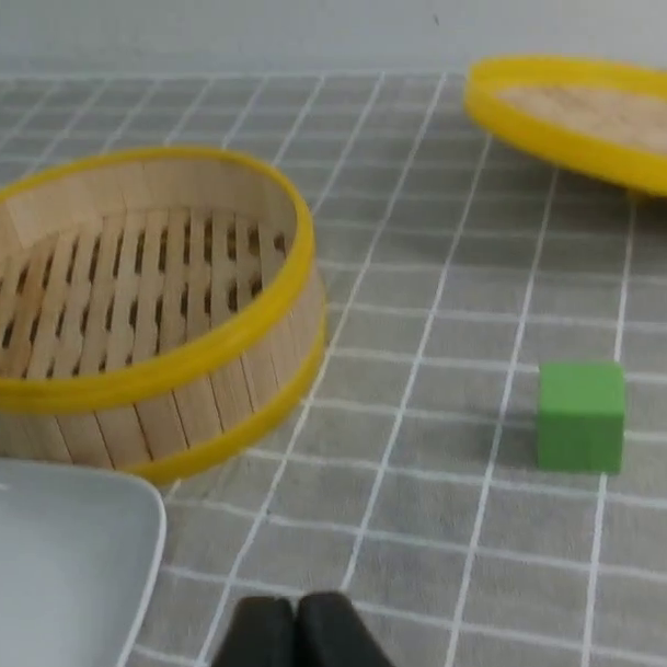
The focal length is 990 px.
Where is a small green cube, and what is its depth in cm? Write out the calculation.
Pixel: (582, 384)
Endpoints: (581, 363), (581, 472)
Apparent span = 472 - 363 = 109 px
True span ~ 4.8 cm
Depth = focal length * true span / apparent span = 990 * 4.8 / 109 = 43.6 cm
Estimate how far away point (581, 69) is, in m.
0.63
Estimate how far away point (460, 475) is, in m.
0.45
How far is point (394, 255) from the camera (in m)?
0.59
